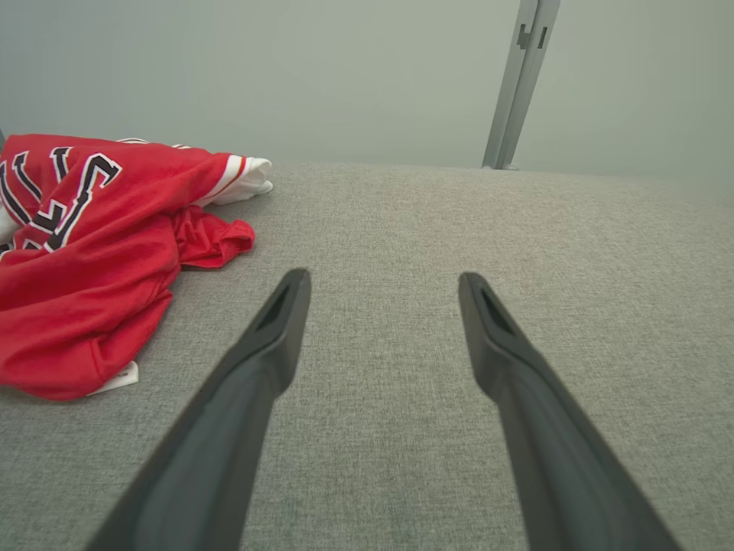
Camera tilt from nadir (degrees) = 46
